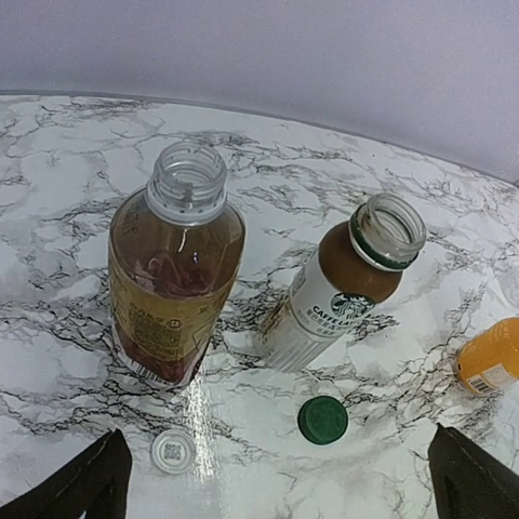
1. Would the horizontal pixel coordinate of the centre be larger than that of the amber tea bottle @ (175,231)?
Yes.
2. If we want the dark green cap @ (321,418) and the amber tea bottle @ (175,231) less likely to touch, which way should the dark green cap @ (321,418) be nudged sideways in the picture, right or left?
Right.
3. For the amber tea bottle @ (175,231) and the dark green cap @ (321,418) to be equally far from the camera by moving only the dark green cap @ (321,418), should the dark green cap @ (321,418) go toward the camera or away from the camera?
Toward the camera.
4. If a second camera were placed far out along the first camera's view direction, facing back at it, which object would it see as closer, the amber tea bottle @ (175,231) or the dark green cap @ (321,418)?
The dark green cap.
